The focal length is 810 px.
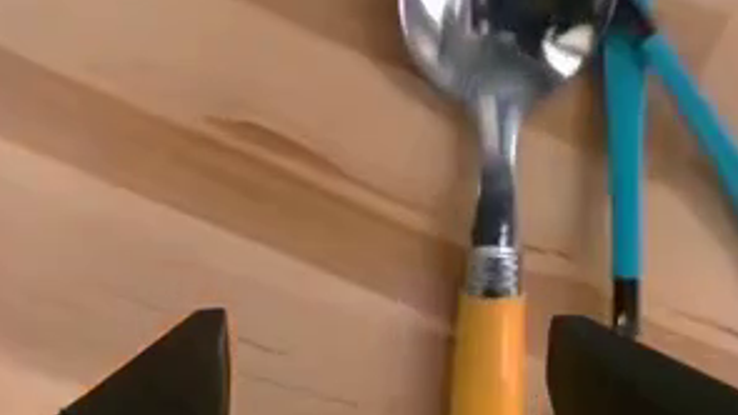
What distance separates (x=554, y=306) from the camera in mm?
176

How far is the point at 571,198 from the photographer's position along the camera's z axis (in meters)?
0.17

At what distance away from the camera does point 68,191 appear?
0.16m

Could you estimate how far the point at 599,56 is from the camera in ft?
0.55

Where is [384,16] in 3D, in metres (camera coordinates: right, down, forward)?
(0.003, -0.038, 0.162)

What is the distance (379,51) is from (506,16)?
27 mm

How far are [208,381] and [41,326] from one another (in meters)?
0.10

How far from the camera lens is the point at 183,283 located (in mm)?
168

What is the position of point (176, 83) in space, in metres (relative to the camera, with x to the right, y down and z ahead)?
(-0.039, -0.025, 0.161)

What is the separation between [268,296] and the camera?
170 mm

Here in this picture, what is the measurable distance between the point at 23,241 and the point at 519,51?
106 mm

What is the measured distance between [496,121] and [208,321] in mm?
80

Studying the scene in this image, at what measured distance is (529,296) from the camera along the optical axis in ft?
0.58

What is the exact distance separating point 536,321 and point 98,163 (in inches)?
3.85

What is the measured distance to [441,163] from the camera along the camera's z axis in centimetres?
16.9

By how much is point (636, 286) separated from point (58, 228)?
0.392 feet

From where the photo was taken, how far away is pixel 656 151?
17.2cm

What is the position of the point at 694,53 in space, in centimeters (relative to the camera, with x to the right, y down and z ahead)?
(6.7, -3.2, 16.9)

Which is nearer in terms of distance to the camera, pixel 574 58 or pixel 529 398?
pixel 574 58
